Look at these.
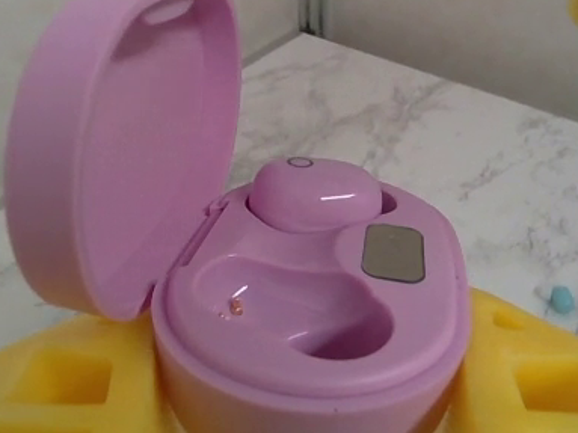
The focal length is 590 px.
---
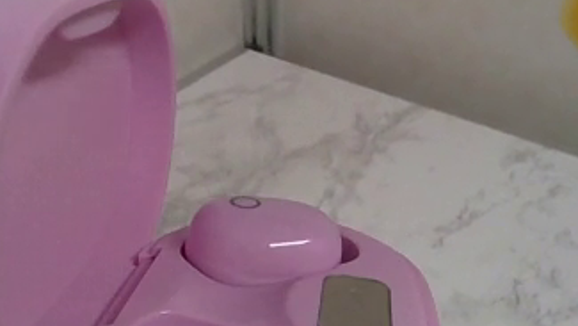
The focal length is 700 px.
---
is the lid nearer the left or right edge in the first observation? left
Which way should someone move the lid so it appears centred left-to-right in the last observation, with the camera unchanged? right
